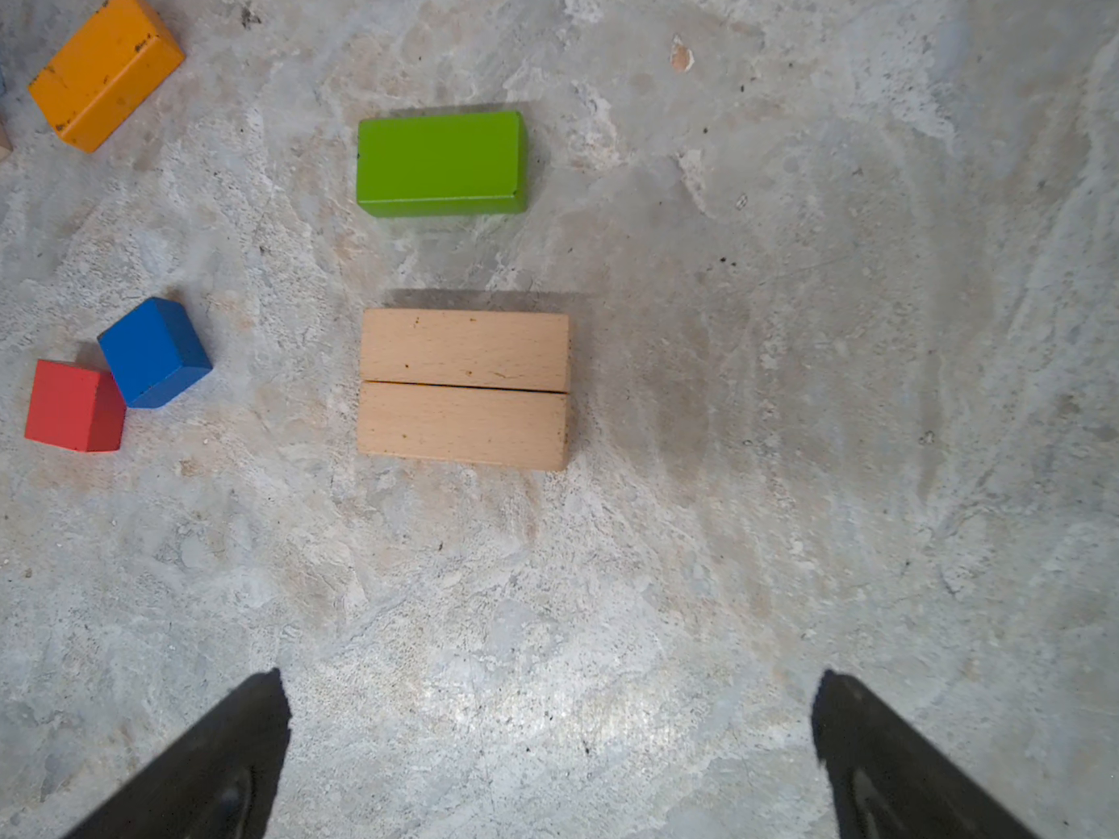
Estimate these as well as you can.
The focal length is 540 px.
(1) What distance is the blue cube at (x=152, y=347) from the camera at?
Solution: 20.9 cm
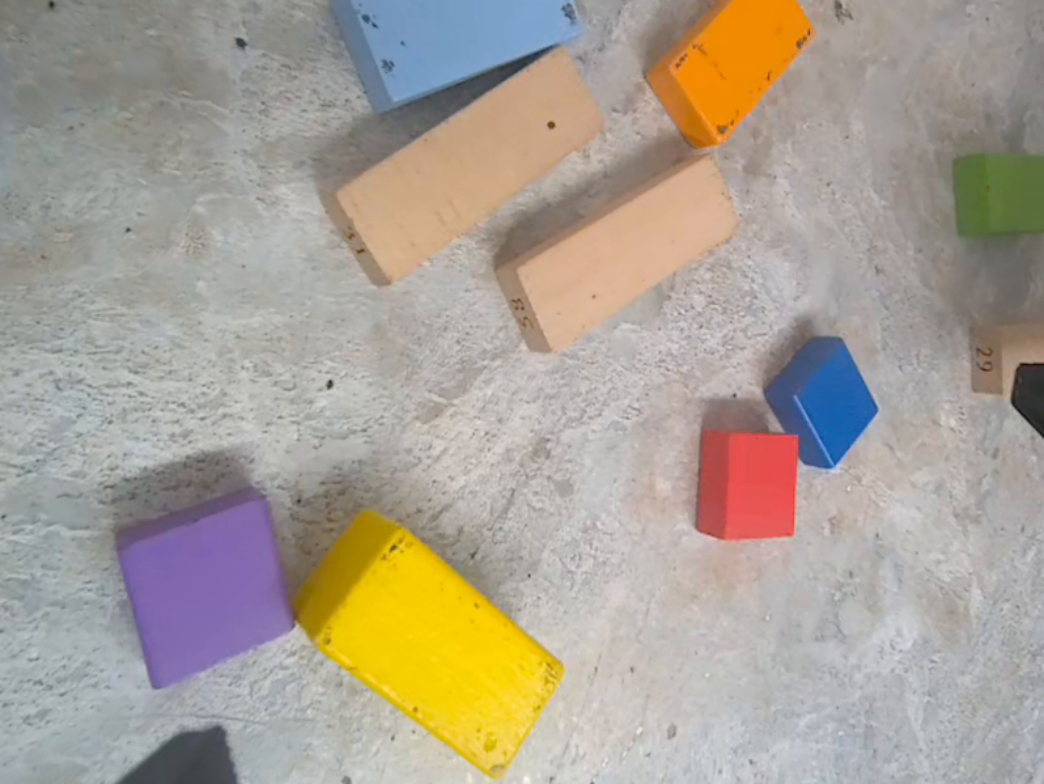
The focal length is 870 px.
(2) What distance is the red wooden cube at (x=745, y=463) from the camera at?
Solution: 27.2 cm
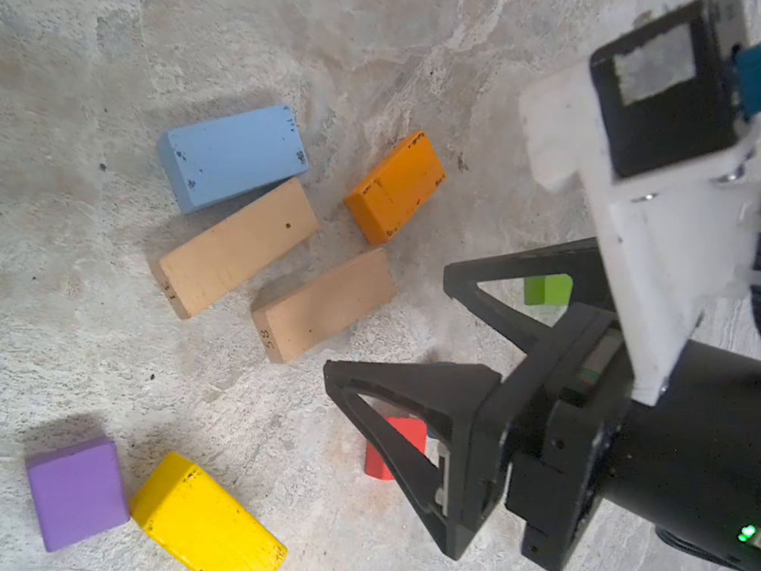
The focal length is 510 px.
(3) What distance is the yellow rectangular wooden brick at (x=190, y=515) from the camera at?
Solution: 19.1 cm
